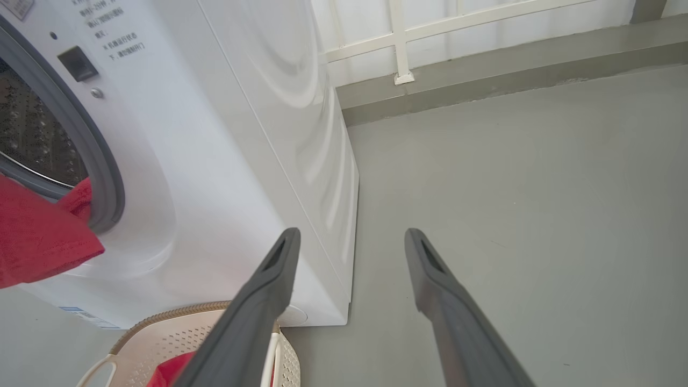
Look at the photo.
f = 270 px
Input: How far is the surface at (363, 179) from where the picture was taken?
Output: Roughly 0.743 m from the viewpoint.
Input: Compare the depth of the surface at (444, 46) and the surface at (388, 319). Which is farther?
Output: The surface at (444, 46), I'd say.
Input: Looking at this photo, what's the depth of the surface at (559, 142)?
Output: Estimated at 0.636 m.
